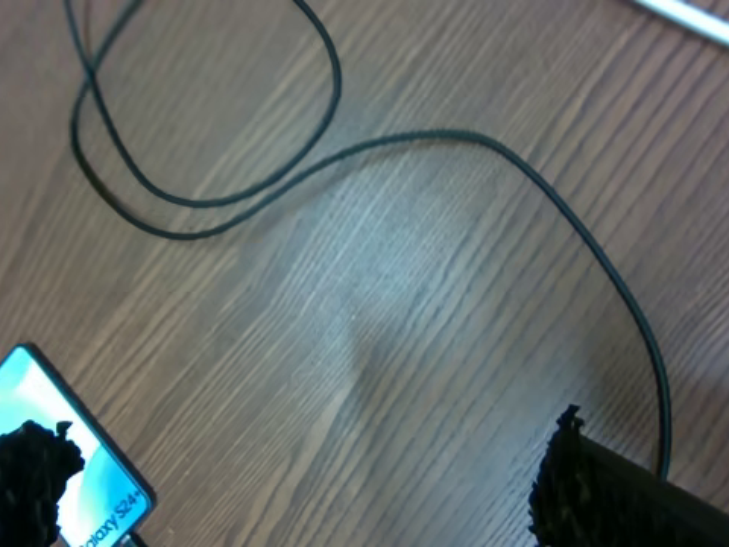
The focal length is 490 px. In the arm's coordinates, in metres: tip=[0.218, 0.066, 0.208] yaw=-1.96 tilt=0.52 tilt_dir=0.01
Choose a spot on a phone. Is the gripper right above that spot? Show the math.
Phone: pixel (107, 502)
Where the gripper would land: (385, 342)
Offset right in the picture ≈ -0.196 m
Offset up in the picture ≈ -0.118 m
Picture right, in the arm's axes = (cos(yaw), sin(yaw)) = (cos(-1.96), sin(-1.96)) = (-0.379, -0.925)
Picture up, in the arm's axes = (-sin(yaw), cos(yaw)) = (0.925, -0.379)
Move = offset right × picture right + offset up × picture up = -0.196 × (-0.379, -0.925) + (-0.118) × (0.925, -0.379) = (-0.035, 0.226) m
New position = tip + move = (0.218, 0.066) + (-0.035, 0.226) = (0.183, 0.292) m
Length of the move = √((-0.035)² + 0.226²) = 0.229 m
Lined up (within 0.02 m)? 0.229 ≥ 0.02, so no
